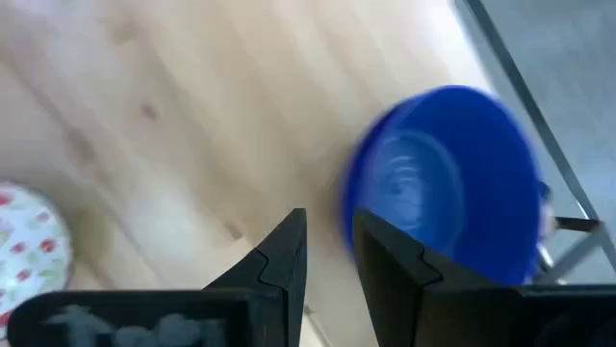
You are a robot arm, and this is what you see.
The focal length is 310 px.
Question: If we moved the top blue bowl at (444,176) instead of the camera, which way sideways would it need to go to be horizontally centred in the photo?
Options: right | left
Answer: left

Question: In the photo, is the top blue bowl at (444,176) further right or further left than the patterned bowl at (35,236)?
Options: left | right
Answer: right

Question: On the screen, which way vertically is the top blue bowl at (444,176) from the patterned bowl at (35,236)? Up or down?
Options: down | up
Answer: up

